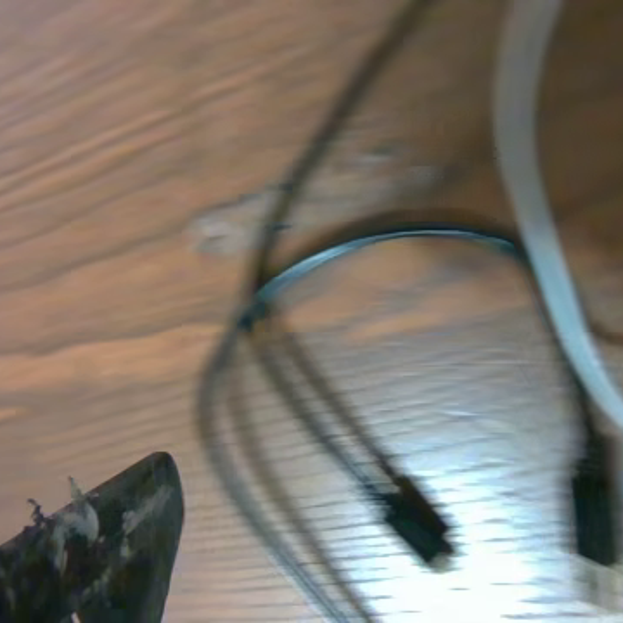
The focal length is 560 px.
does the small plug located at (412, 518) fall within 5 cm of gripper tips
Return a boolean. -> False
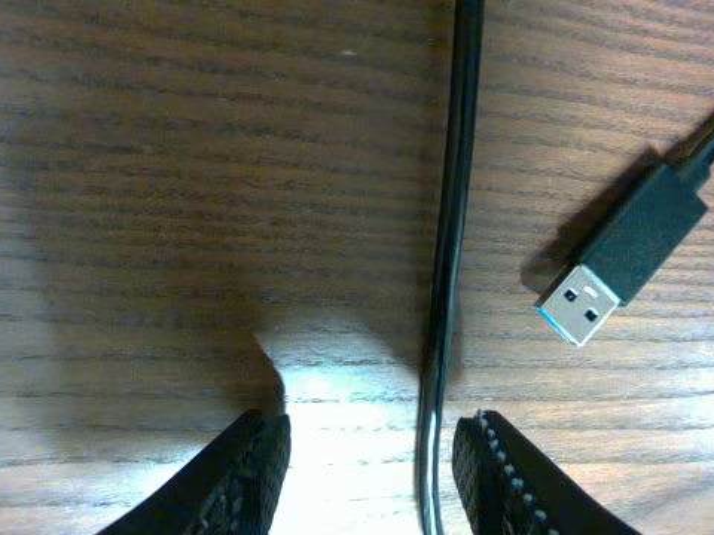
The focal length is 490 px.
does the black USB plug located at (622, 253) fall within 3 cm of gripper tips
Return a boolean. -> False
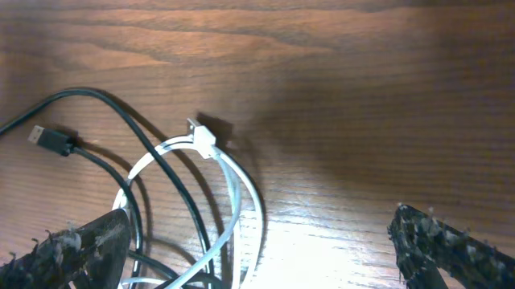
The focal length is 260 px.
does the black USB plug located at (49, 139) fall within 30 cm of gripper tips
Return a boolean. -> True
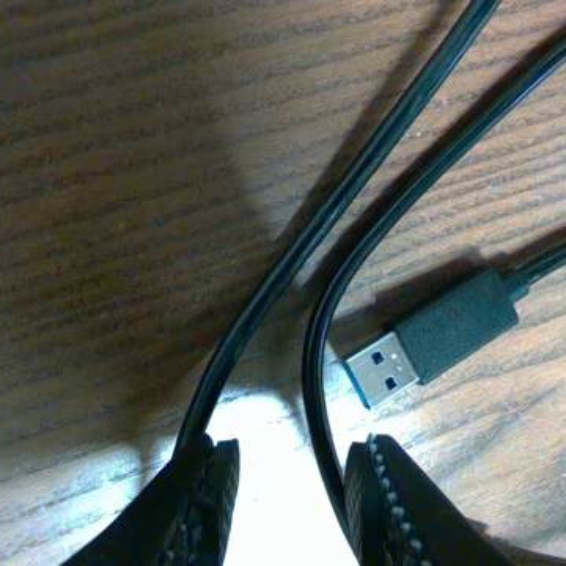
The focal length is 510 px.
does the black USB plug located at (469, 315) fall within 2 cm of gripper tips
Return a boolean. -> False
